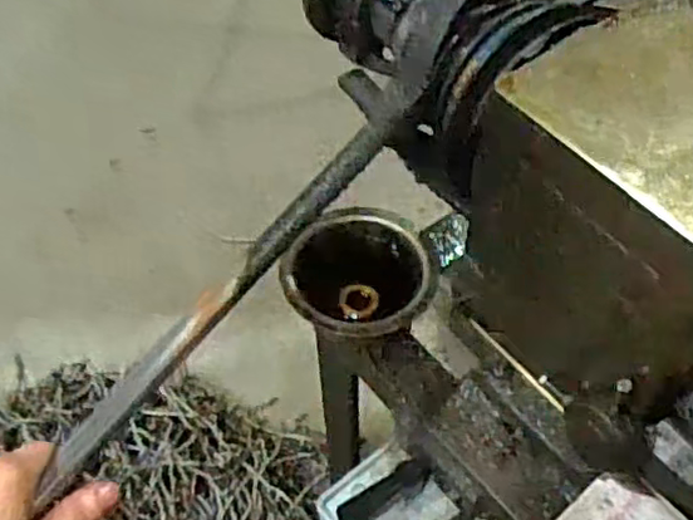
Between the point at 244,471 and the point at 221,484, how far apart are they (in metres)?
0.04

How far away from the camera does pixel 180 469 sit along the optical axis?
127.4cm

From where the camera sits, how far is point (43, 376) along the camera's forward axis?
1556 millimetres

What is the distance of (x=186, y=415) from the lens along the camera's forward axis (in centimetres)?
131.8

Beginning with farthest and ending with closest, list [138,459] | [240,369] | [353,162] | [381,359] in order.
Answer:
[240,369] → [138,459] → [381,359] → [353,162]

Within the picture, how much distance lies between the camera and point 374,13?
2.036 feet

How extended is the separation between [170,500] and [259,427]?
19.9 cm

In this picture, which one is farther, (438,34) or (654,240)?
(438,34)

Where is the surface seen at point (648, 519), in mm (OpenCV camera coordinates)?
(228, 195, 570)

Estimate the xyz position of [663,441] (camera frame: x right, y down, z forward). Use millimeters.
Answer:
(211, 121, 506)

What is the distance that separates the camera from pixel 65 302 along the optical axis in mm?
1611

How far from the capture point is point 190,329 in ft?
1.54

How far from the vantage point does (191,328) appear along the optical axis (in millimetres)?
469

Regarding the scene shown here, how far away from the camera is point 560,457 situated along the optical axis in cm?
64.0

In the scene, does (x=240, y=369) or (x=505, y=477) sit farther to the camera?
(x=240, y=369)

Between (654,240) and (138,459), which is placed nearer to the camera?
(654,240)

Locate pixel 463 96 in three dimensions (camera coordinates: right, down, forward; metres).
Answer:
(0.078, -0.106, 0.524)

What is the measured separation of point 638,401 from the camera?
1.607 ft

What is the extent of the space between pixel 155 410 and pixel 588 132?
1.03 meters

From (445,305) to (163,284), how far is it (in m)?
1.24

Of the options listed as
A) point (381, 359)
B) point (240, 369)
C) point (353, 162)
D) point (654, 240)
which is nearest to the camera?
point (654, 240)

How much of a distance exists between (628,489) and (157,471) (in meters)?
0.86

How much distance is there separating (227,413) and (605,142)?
1071mm
